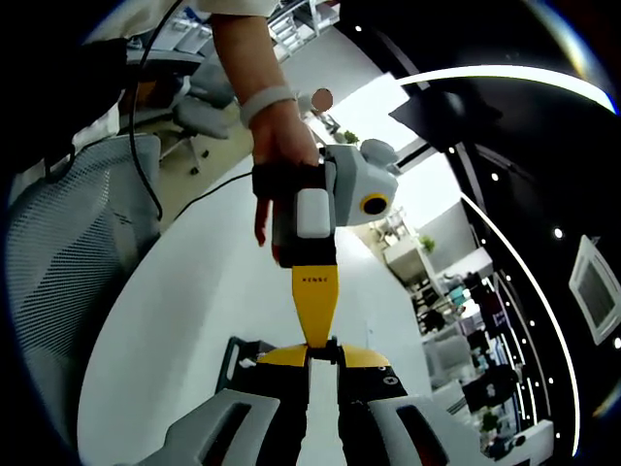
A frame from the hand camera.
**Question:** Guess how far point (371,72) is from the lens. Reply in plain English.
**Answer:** Along the camera's viewing axis, point (371,72) is 111.7 inches out.

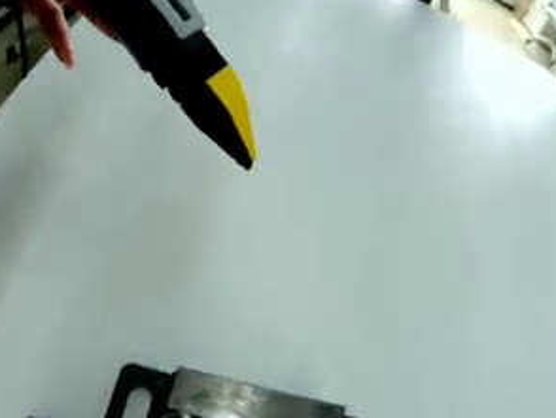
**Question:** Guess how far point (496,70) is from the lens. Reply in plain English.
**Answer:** Along the camera's viewing axis, point (496,70) is 20.9 inches out.

